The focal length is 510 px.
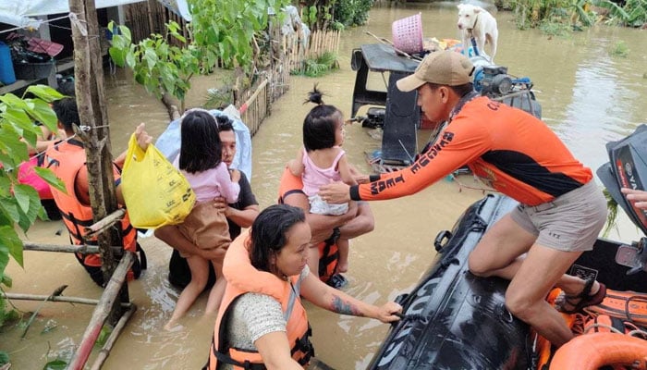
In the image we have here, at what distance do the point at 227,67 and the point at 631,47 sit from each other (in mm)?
13903

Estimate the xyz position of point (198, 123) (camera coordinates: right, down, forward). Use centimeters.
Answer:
(-75, -37, 306)

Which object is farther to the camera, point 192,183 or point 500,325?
point 192,183

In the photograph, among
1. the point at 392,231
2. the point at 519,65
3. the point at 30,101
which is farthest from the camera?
the point at 519,65

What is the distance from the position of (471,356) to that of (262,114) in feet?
19.0

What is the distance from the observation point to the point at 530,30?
65.9 ft

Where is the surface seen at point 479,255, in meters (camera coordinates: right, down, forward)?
(0.91, 0.41, 2.97)

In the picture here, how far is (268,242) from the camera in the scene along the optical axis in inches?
81.6

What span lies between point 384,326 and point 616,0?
87.3 ft

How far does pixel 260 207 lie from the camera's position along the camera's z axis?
204 inches

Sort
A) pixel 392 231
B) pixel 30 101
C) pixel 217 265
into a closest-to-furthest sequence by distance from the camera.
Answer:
pixel 30 101
pixel 217 265
pixel 392 231

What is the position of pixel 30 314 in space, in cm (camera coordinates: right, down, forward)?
(-197, 87, 342)

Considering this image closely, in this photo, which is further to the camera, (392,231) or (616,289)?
(392,231)

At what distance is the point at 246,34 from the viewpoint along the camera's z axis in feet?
18.8

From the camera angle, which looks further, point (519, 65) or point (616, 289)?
point (519, 65)

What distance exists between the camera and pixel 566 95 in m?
10.4

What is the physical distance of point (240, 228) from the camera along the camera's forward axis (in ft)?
12.2

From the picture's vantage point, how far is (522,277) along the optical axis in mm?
2648

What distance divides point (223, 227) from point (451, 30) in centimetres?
1800

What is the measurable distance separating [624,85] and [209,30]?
33.1ft

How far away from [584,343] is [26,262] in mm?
3946

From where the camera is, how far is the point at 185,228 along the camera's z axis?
327 centimetres

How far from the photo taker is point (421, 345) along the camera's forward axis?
2361mm
